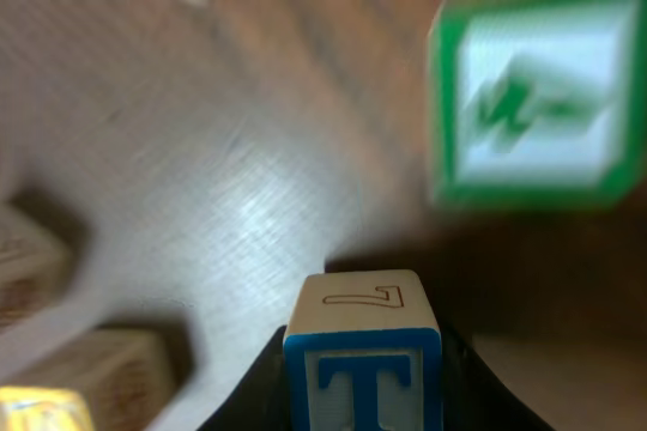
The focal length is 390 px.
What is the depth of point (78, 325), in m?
0.134
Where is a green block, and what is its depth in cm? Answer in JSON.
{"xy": [544, 65], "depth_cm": 5.8}
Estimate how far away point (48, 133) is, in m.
0.117
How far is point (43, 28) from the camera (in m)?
0.108
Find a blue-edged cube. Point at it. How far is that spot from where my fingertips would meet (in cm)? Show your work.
Where the fingertips would meet: at (352, 356), depth ≈ 9.5 cm
Blue-edged cube: at (363, 343), depth ≈ 7.2 cm
Ahead = object depth - fingertip depth = 7.2 - 9.5 = -2.3 cm
Right of the fingertips ≈ 0.2 cm
Down from the fingertips ≈ -1.1 cm
Straight-line distance = √(ahead² + right² + down²) = √((-2.3)² + 0.2² + (-1.1)²) = 2.6 cm
